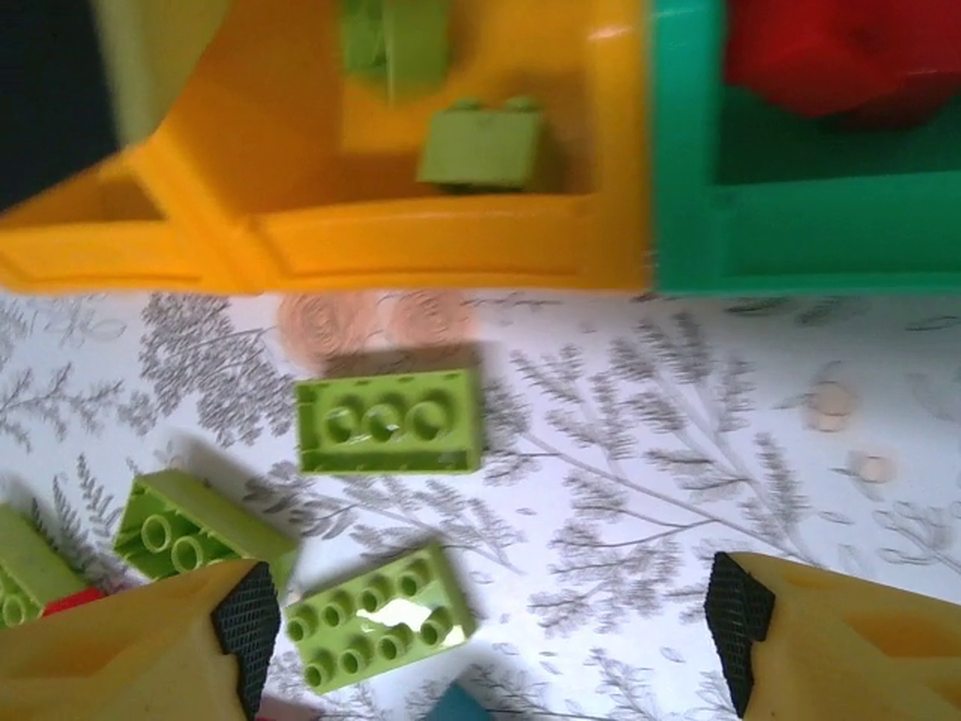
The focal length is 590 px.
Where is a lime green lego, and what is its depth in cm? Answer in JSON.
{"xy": [388, 619], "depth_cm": 19.1}
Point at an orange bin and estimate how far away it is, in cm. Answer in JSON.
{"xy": [275, 179], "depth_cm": 17.5}
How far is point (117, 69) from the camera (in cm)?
7.1
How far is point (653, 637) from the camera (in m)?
0.170
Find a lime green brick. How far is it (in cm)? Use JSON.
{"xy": [182, 526], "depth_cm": 21.2}
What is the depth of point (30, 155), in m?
0.070
